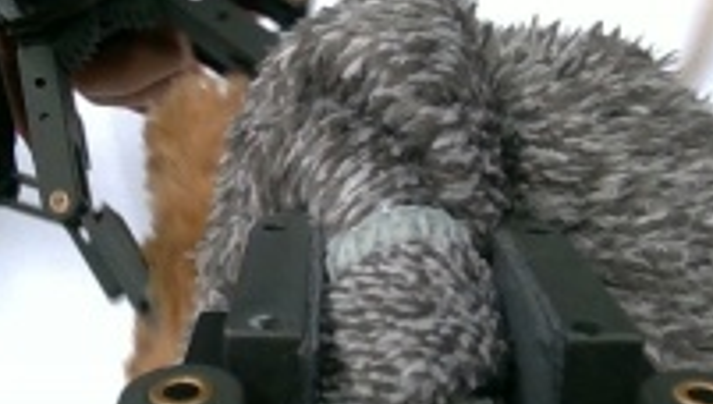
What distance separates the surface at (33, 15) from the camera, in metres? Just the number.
0.206
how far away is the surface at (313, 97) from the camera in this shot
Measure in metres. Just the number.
0.103
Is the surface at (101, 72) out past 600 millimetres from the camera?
no
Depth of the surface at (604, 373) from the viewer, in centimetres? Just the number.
7.3
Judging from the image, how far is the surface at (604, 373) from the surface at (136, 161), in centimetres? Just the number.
36.0
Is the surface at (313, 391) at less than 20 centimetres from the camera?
yes
